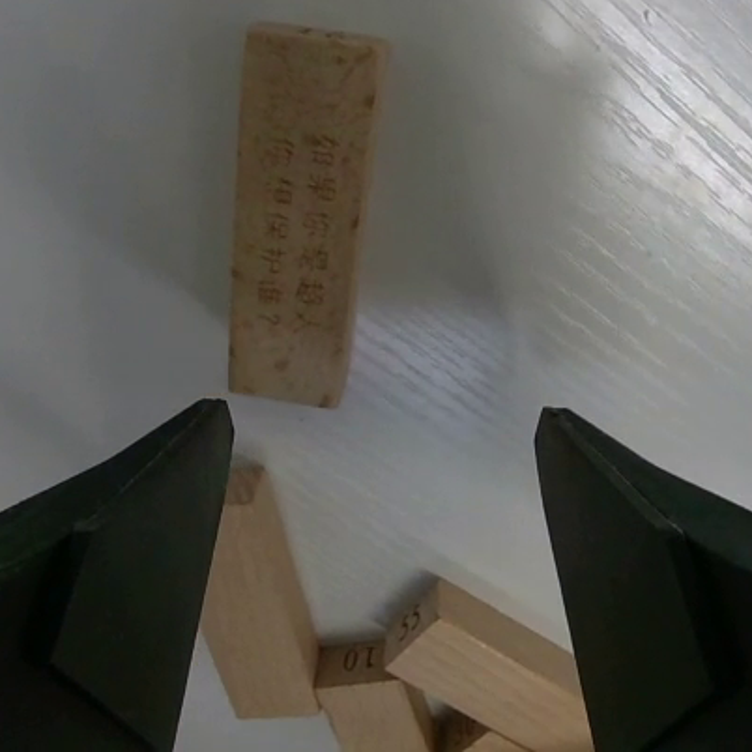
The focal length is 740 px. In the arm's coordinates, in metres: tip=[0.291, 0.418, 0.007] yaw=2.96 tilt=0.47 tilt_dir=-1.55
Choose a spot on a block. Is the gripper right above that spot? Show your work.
Block: pixel (309, 79)
Spot straight below the gripper: (387, 373)
Offset right in the picture ≈ -0.012 m
Offset up in the picture ≈ 0.065 m
Picture right, in the arm's axes = (cos(yaw), sin(yaw)) = (cos(2.96), sin(2.96)) = (-0.984, 0.181)
Picture up, in the arm's axes = (-sin(yaw), cos(yaw)) = (-0.181, -0.984)
Move = offset right × picture right + offset up × picture up = -0.012 × (-0.984, 0.181) + 0.065 × (-0.181, -0.984) = (0.000, -0.066) m
New position = tip + move = (0.291, 0.418) + (0.000, -0.066) = (0.291, 0.352) m
Distance to move = √(0.000² + (-0.066)²) = 0.066 m
Lined up (within 0.02 m)? 0.066 ≥ 0.02, so no
